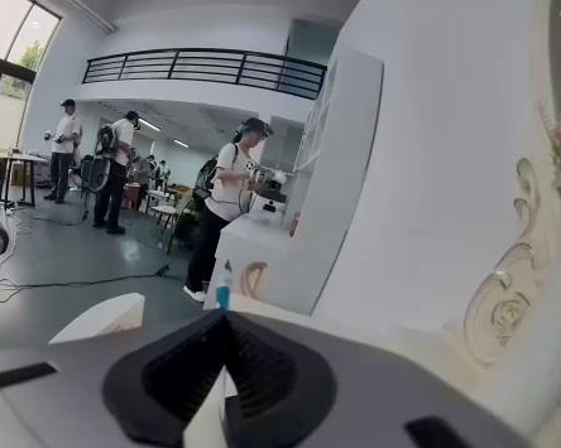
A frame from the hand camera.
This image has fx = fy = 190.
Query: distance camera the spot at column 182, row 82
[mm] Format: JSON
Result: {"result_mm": 2761}
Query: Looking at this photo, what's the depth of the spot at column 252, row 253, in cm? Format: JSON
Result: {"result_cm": 94.9}
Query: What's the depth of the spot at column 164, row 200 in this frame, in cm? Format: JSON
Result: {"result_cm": 284.5}
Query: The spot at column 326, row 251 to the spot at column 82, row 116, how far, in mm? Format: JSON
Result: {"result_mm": 5766}
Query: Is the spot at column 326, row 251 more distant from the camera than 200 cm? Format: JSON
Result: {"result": false}
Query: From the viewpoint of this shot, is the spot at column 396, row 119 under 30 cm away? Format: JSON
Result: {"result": false}
